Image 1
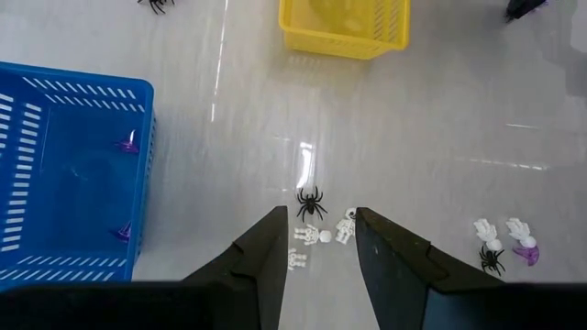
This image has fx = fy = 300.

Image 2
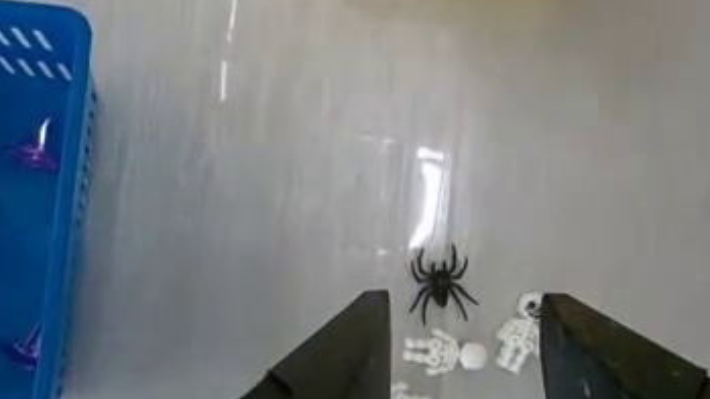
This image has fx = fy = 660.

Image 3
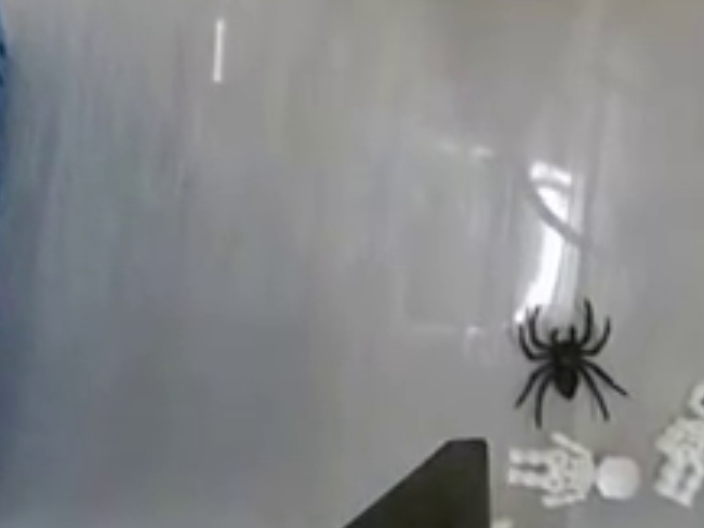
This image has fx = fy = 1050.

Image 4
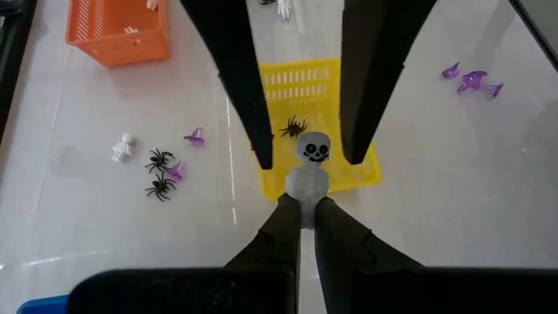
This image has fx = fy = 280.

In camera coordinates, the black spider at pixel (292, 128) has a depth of 13 inches.
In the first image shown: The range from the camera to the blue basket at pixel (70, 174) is 10 inches.
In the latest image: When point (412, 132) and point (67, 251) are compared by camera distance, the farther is point (412, 132).
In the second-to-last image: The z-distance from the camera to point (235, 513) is 11 inches.
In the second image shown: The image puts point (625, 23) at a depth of 12 inches.
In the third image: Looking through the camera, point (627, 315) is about 11 inches away.
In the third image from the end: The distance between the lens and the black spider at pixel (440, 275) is 11 inches.
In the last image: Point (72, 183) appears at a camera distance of 13 inches.
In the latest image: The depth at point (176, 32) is 16 inches.
